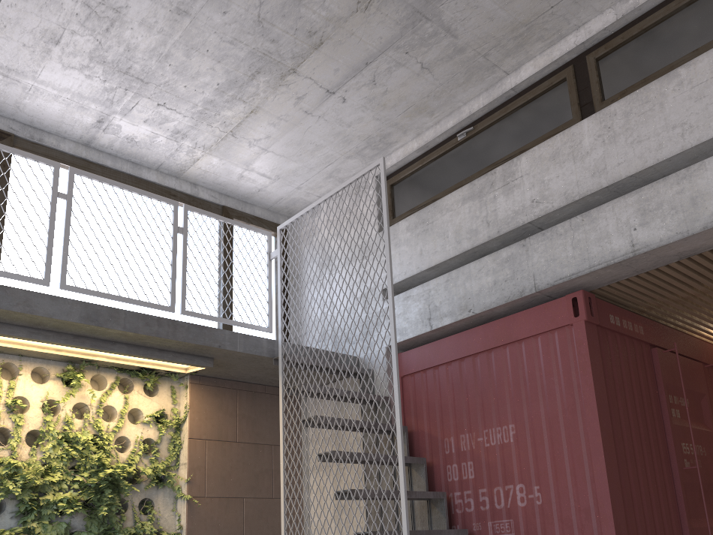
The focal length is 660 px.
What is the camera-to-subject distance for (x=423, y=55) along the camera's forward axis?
17.5 feet

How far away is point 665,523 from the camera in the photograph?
177 inches

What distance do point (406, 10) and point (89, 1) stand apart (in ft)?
7.03

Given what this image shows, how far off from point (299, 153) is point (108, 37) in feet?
6.44

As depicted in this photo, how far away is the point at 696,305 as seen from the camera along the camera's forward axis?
528cm

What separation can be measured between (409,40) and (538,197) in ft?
4.95

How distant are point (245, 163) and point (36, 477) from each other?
338 centimetres

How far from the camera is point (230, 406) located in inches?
235

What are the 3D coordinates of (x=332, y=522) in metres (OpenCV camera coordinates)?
(-0.22, 2.36, 5.85)

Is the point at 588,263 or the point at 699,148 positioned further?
the point at 588,263

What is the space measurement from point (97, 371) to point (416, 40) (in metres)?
3.65

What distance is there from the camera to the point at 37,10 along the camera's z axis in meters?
4.78

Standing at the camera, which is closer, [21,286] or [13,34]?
[13,34]

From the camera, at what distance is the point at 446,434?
5.25m

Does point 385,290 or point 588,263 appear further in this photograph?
point 385,290

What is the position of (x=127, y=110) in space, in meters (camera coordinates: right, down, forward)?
(-1.91, -1.29, 5.76)

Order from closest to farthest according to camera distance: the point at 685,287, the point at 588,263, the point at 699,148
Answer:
the point at 699,148, the point at 588,263, the point at 685,287

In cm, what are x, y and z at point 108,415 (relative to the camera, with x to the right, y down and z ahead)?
(-214, 127, 557)

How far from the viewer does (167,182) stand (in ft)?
21.7

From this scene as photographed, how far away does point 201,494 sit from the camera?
547cm

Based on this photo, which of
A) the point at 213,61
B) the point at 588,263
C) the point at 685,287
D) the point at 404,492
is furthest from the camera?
the point at 213,61

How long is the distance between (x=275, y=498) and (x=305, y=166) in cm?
321

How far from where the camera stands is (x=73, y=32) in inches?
196
